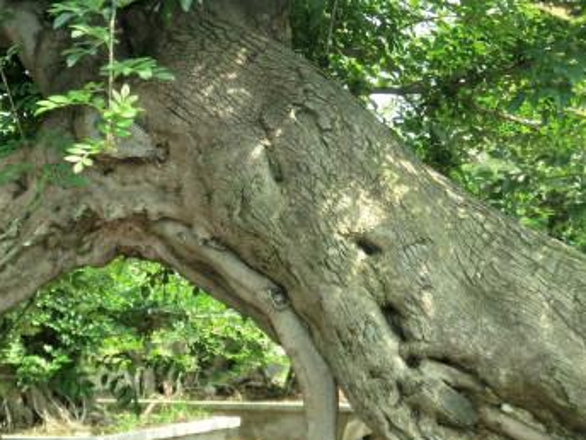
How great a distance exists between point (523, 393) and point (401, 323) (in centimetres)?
60

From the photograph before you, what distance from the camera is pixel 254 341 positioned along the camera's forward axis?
1172 cm

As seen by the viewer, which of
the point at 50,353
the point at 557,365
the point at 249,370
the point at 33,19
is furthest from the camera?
the point at 249,370

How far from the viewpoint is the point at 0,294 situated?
21.4 ft

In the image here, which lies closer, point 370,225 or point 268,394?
point 370,225

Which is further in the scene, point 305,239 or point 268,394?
point 268,394

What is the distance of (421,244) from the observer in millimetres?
5655

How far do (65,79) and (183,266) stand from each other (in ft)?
3.76

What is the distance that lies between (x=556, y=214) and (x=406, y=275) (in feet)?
7.98

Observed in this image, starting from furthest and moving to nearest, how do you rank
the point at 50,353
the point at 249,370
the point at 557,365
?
1. the point at 249,370
2. the point at 50,353
3. the point at 557,365

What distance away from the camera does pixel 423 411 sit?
5.54 m

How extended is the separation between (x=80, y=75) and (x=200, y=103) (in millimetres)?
747

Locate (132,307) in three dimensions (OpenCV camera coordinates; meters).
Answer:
(-1.33, 0.73, 10.40)

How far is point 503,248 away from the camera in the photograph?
5727 millimetres

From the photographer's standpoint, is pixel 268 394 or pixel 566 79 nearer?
pixel 566 79

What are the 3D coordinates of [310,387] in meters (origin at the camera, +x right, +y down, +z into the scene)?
(0.08, 0.79, 6.01)

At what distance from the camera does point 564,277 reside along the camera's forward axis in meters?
5.67

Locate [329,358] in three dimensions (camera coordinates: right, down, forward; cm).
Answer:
(17, 64, 588)

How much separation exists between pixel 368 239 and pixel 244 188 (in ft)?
2.06

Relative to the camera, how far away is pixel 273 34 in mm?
6576

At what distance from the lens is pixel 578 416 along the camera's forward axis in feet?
17.6

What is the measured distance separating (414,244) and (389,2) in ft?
7.61

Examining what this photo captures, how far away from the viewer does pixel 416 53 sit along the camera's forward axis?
764cm
